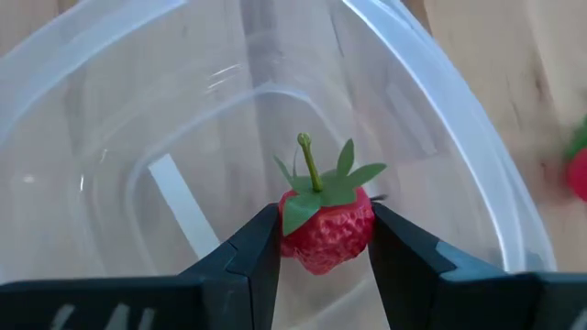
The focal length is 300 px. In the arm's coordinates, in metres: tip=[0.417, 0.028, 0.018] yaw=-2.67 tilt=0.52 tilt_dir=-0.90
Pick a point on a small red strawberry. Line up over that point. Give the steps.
Small red strawberry: at (327, 230)
Going straight down, the gripper lands at: (329, 216)
Offset right in the picture ≈ 0.000 m
Offset up in the picture ≈ -0.004 m
Picture right, in the arm's axes = (cos(yaw), sin(yaw)) = (cos(-2.67), sin(-2.67)) = (-0.891, -0.454)
Picture up, in the arm's axes = (-sin(yaw), cos(yaw)) = (0.454, -0.891)
Move = offset right * picture right + offset up * picture up = 0.000 * (-0.891, -0.454) + (-0.004) * (0.454, -0.891) = (-0.002, 0.004) m
New position = tip + move = (0.417, 0.028) + (-0.002, 0.004) = (0.415, 0.032) m
Distance to move = sqrt((-0.002)^2 + 0.004^2) = 0.004 m
Lined up before the move (within 0.02 m)? 0.004 < 0.02, so yes
